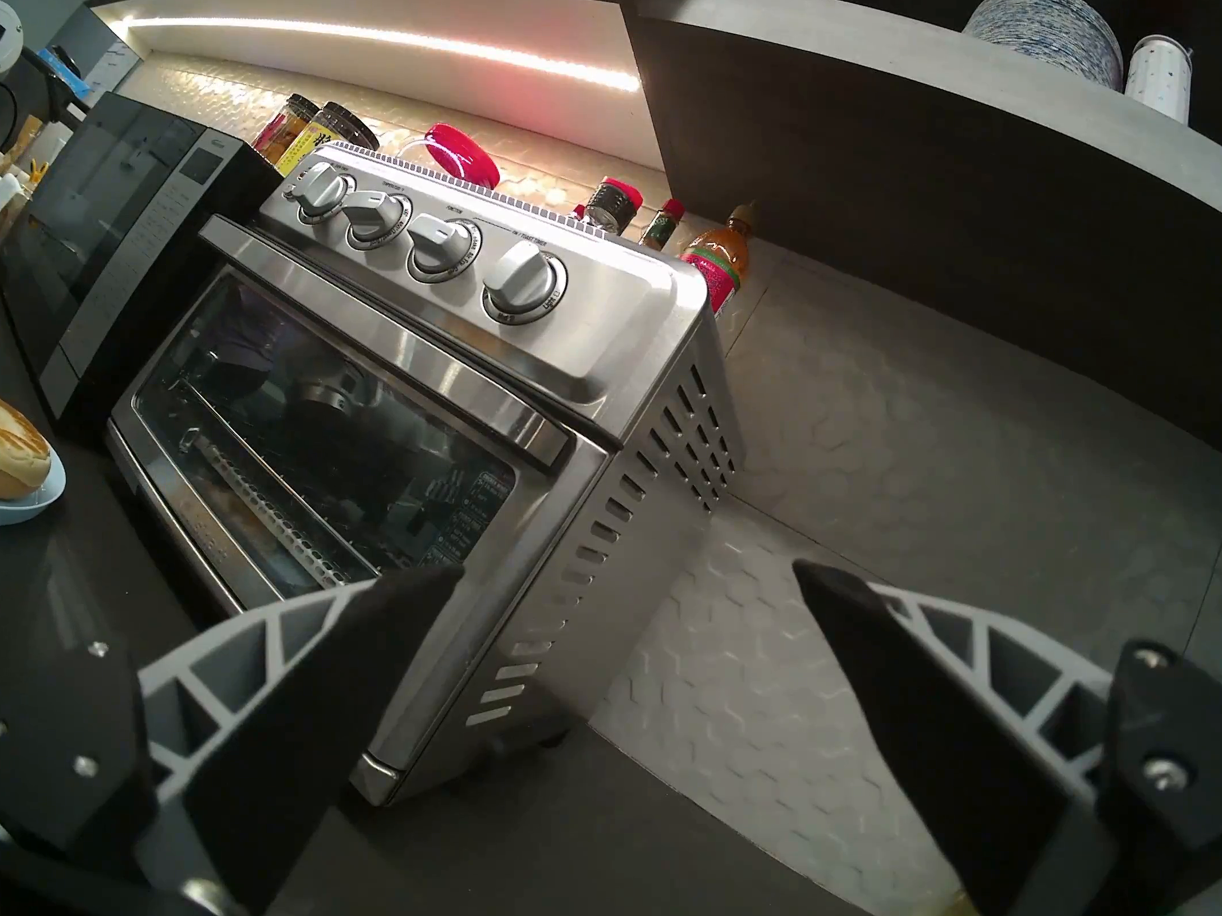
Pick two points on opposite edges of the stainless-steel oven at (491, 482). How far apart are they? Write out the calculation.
True size ~ 48.0 cm
Endpoints: (273, 195), (624, 657)
Apparent size = sqrt((624 - 273)**2 + (657 - 195)**2) = 580 px
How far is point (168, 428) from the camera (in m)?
0.363
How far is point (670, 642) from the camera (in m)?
0.600
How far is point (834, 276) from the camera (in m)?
0.678
